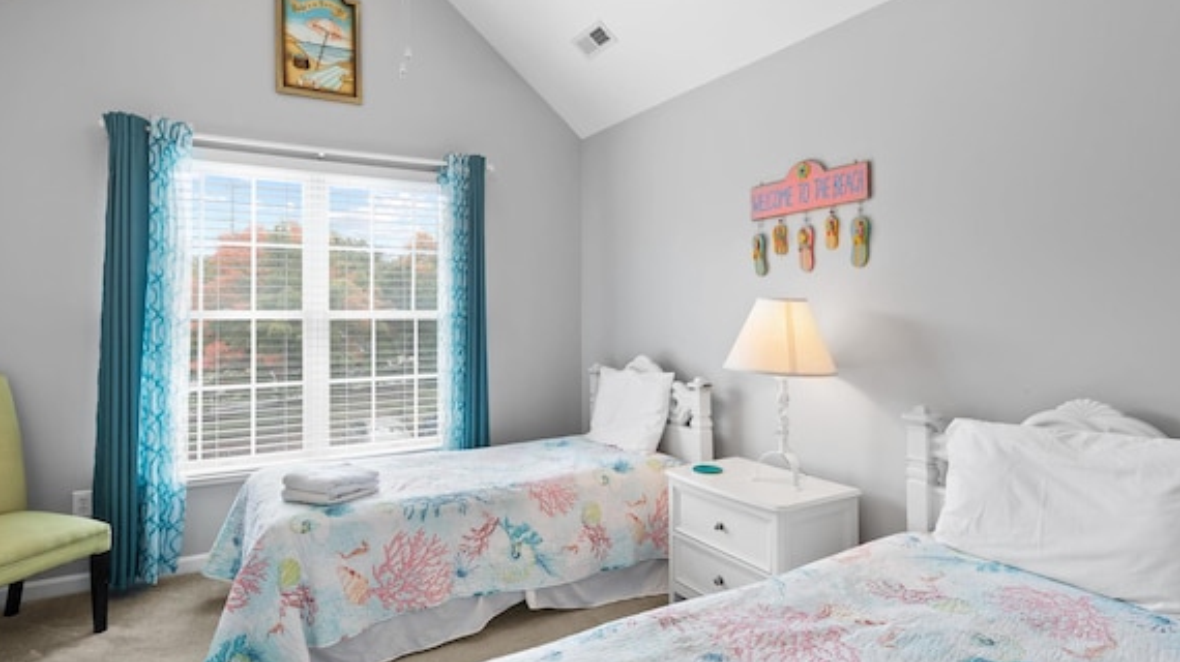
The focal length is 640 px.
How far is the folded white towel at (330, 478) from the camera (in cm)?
251.6
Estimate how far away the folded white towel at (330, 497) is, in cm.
246.1
